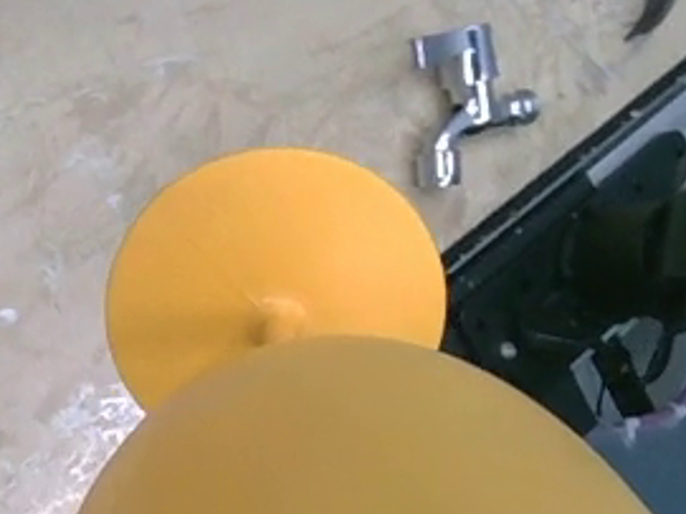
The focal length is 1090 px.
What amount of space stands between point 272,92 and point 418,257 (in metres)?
0.341

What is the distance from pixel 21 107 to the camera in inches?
19.51

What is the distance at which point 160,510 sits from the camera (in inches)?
3.91

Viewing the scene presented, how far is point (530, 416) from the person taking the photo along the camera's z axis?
4.84 inches

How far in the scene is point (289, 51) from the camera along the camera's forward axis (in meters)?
0.577

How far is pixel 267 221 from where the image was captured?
237 mm

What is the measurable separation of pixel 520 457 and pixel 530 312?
541 mm

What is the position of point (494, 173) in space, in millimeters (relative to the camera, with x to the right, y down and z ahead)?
(80, -44, 644)

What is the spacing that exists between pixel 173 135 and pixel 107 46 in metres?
0.052

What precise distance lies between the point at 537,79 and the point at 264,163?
45.4cm

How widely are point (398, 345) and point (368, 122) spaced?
47.2 cm

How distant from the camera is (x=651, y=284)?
58.0 cm

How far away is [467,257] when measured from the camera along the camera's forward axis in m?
0.628

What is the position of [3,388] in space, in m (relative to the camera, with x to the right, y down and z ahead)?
(-0.155, 0.059, 0.478)

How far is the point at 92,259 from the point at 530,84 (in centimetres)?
28.4

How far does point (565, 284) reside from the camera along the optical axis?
64.5 cm

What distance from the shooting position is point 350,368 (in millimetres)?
122

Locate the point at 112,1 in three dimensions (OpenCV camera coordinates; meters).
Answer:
(-0.111, -0.122, 0.526)
